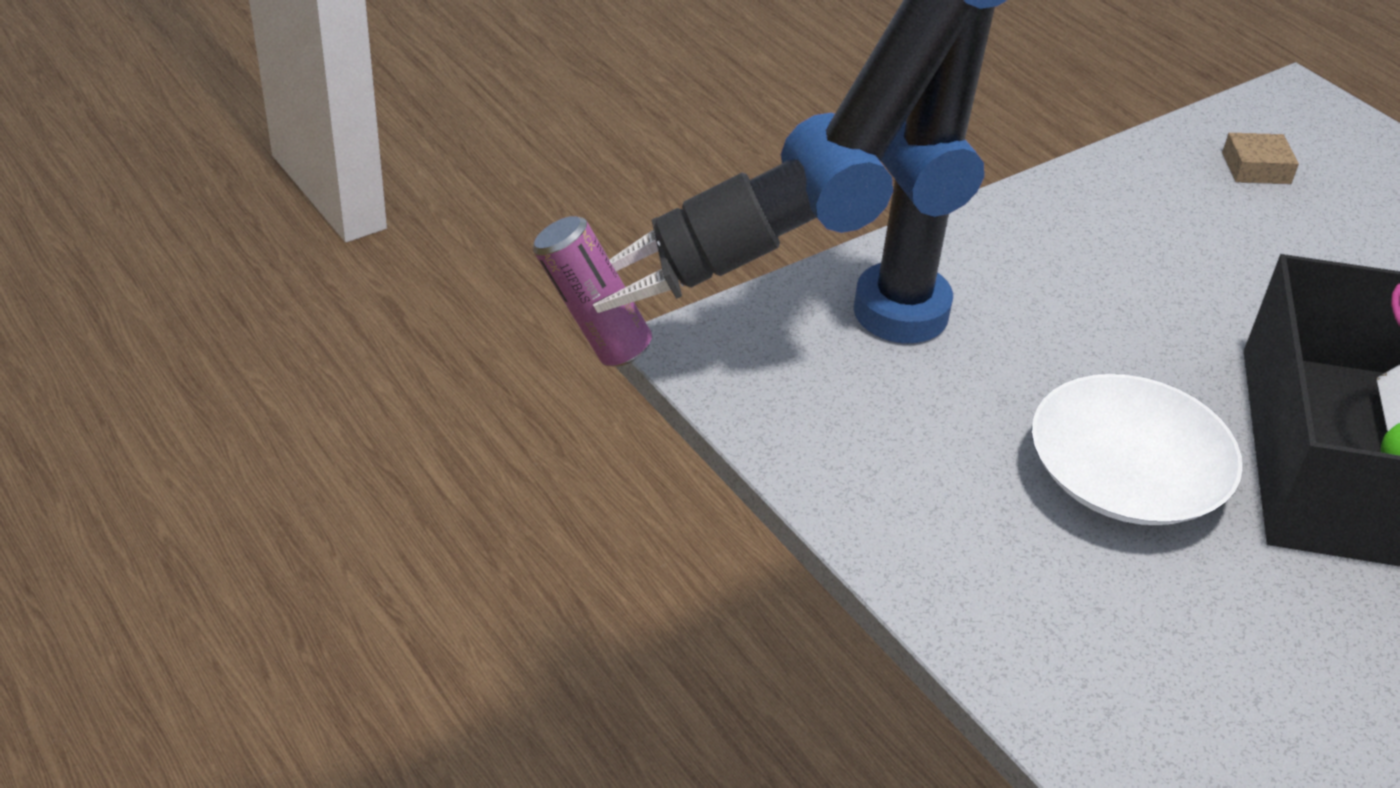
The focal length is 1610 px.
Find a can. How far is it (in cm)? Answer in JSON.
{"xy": [589, 285], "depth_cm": 138.4}
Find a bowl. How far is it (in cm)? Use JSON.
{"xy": [1136, 449], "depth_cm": 145.2}
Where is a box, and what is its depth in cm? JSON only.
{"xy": [1260, 158], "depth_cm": 177.0}
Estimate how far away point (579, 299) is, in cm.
139.1
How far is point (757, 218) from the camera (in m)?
1.361
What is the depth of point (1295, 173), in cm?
177.6
